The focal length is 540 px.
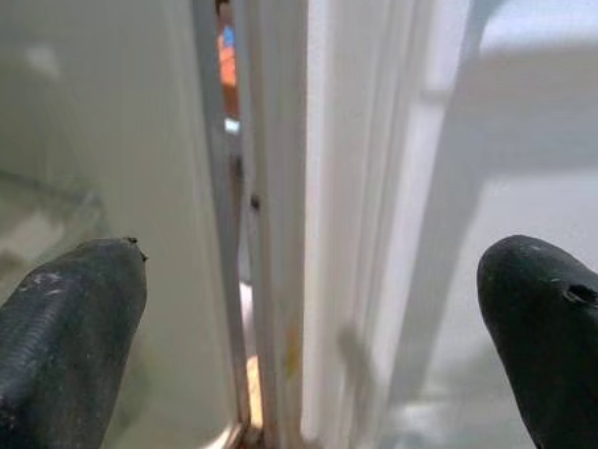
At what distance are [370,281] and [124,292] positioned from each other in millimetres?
166

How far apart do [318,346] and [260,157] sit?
0.138 metres

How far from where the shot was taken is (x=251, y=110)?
264mm

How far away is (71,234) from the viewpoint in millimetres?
333

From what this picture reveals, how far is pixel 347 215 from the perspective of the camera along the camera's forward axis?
251 millimetres

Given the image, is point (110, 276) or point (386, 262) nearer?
point (110, 276)

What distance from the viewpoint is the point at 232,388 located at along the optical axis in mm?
430

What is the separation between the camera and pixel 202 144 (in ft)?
0.940

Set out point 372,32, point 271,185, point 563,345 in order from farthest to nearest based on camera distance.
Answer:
point 271,185, point 372,32, point 563,345

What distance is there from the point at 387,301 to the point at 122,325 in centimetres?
16.3

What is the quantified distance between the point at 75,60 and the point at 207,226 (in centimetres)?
11.6

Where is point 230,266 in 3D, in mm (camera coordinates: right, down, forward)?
(-44, 27, 344)

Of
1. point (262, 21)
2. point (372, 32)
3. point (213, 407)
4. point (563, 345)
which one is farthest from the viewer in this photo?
point (213, 407)

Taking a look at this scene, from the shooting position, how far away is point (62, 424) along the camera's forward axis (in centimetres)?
6.6

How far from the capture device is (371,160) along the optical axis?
0.214 m

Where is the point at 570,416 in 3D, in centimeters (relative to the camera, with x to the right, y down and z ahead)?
(3.8, 2.7, 7.5)

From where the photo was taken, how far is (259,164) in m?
0.283

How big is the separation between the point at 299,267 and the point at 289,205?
44mm

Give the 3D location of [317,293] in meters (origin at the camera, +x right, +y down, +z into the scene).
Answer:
(0.011, 0.041, 0.321)

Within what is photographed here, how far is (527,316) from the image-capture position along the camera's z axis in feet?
0.282

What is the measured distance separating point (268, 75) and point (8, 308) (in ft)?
0.654

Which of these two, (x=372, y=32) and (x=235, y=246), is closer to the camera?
(x=372, y=32)

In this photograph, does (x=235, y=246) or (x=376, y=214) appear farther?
(x=235, y=246)
